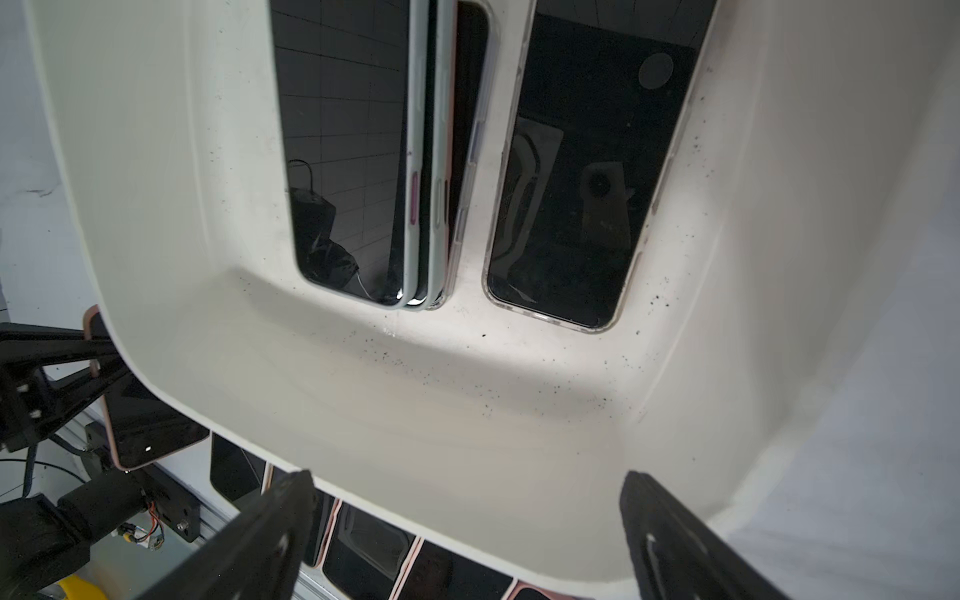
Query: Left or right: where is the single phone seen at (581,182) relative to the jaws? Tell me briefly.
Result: Easy: right.
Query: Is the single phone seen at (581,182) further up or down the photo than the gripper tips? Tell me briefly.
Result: In the photo, the single phone seen at (581,182) appears further up.
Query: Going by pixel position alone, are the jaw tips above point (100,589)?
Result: Yes.
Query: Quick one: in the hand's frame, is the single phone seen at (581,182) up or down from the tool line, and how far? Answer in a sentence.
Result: Move 6.2 centimeters up.
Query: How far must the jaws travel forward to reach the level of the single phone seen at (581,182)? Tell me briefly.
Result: Roughly 11.3 centimeters.
